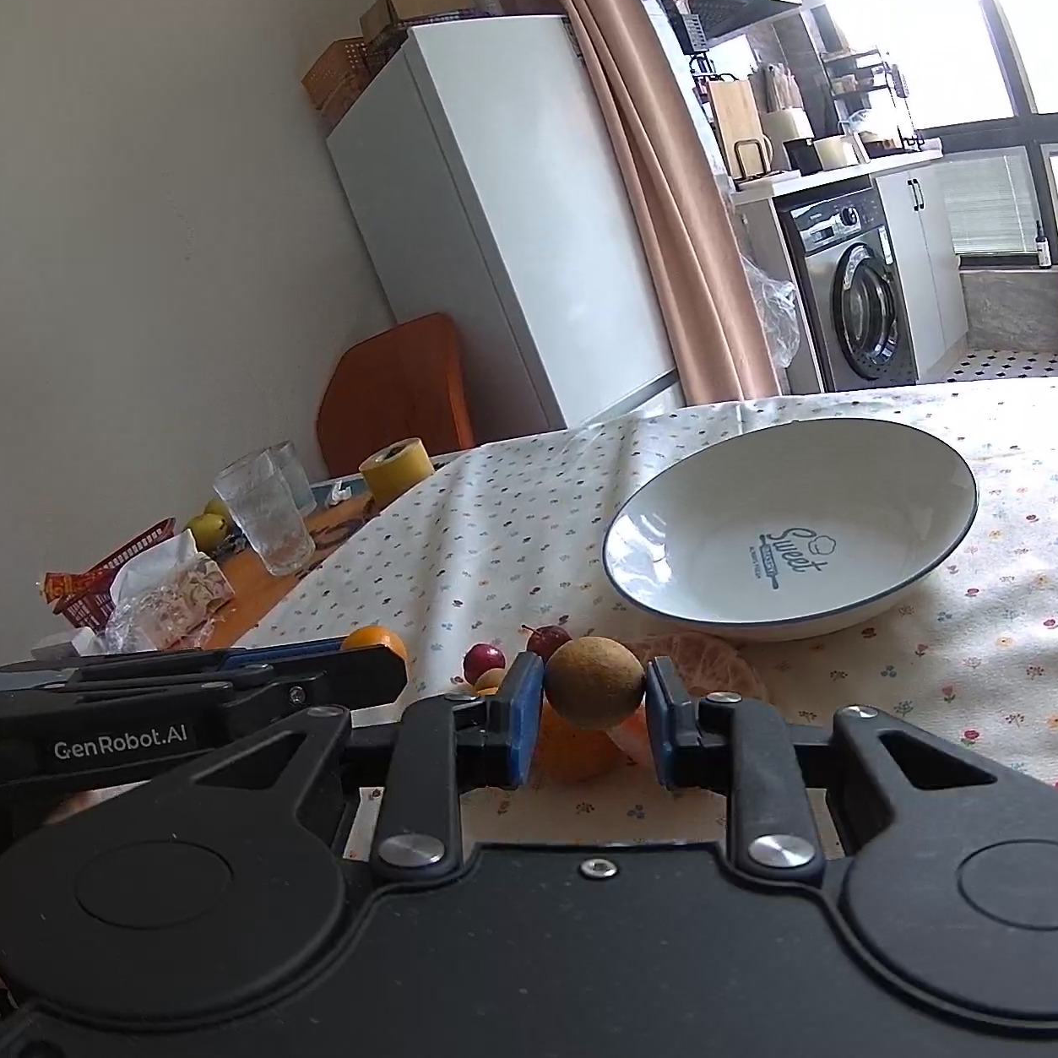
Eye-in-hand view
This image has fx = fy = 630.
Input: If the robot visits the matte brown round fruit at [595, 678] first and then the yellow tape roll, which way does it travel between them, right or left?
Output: Left
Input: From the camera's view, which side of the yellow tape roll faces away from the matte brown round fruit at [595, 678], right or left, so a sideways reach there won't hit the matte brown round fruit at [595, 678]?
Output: Left
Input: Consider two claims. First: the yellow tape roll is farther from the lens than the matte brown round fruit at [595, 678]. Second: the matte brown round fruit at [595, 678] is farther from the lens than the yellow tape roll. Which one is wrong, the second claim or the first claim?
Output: The second claim
